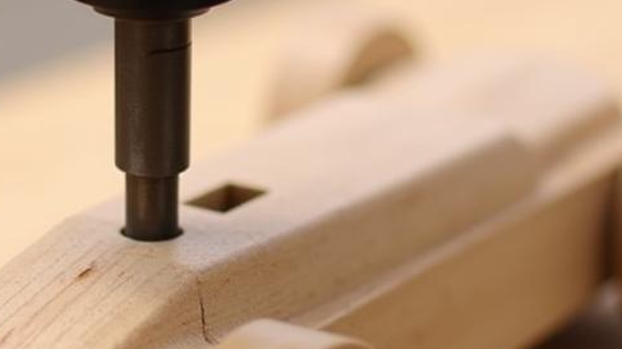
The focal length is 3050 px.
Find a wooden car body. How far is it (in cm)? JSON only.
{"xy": [127, 318], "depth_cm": 41.8}
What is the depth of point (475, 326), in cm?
47.9
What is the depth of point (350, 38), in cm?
57.2
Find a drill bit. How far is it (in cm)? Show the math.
Position in the image: (151, 120)
Endpoints: (151, 239), (153, 19)
Span in pixels = √((153 − 151)² + (239 − 19)²) = 220 px
True span ≈ 3.1 cm
Distance = focal length × true span / span in pixels = 3050 × 3.1 / 220 = 43.0 cm
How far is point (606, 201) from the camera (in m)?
0.520
